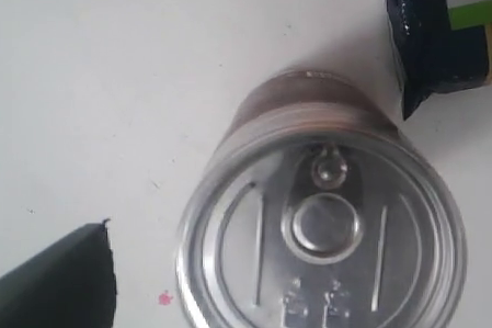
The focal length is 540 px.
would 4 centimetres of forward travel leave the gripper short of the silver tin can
Nope.
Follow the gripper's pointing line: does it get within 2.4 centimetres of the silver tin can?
Yep.
